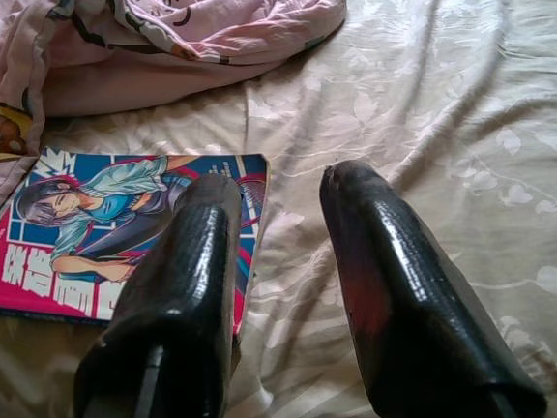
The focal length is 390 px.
[request] Need the camera-distance difference: point (463, 80) minus point (116, 196). Measure in cm. Tell me briefly.
[reply] Subtracting the depth of point (116, 196) from that of point (463, 80) gives 9.8 centimetres.
[request] Need the camera-distance difference: point (65, 12) minus point (295, 264). Measure in cm. Tell me briefly.
[reply] Subtracting the depth of point (295, 264) from that of point (65, 12) gives 7.2 centimetres.
[request] Need the camera-distance difference: point (155, 204) minus point (321, 305). Measure in cm. Tell me briefly.
[reply] Subtracting the depth of point (321, 305) from that of point (155, 204) gives 4.4 centimetres.
[request] How far is point (325, 275) from me, looking through this camera? Measure in cm. Tell me briefly.
[reply] The estimated depth of point (325, 275) from the camera is 27.9 centimetres.
[request] Estimate the true distance between point (295, 264) and point (463, 80). Measure in cm. Tell me briefly.
[reply] As the crow flies, point (295, 264) to point (463, 80) is 29.4 centimetres.
